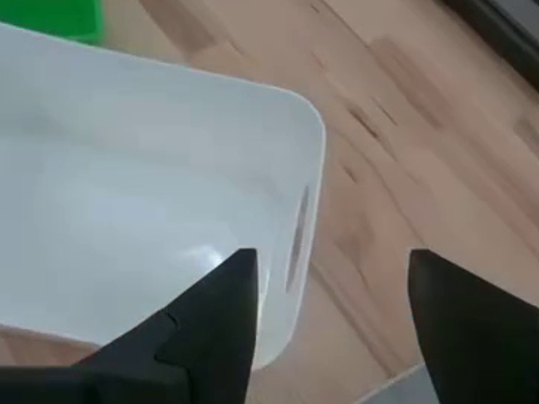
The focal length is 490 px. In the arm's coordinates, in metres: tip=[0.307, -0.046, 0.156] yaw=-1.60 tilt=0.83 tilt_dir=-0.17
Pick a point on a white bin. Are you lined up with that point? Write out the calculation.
White bin: at (183, 90)
Spot straight below the gripper: (276, 333)
Error right in the image ≈ -0.049 m
Error up in the image ≈ 0.120 m
Image right, in the arm's axes = (cos(yaw), sin(yaw)) = (cos(-1.60), sin(-1.60)) = (-0.029, -1.000)
Image up, in the arm's axes = (-sin(yaw), cos(yaw)) = (1.000, -0.029)
Move = error right × image right + error up × image up = -0.049 × (-0.029, -1.000) + 0.120 × (1.000, -0.029) = (0.121, 0.046) m
Goal = tip + move = (0.307, -0.046) + (0.121, 0.046) = (0.428, 0.000) m
Length of the move = √(0.121² + 0.046²) = 0.129 m
Lined up (within 0.02 m)? 0.129 ≥ 0.02, so no
